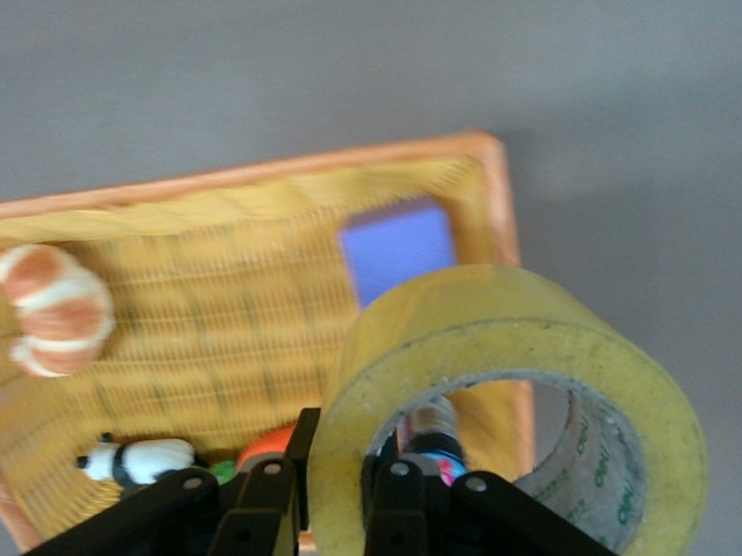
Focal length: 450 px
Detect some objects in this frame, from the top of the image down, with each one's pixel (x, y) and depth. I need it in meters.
blue block: [385, 248]; 0.261 m
yellow wicker basket: [231, 290]; 0.338 m
brown and white croissant: [64, 311]; 0.295 m
small bottle: [429, 431]; 0.303 m
panda figurine: [135, 466]; 0.350 m

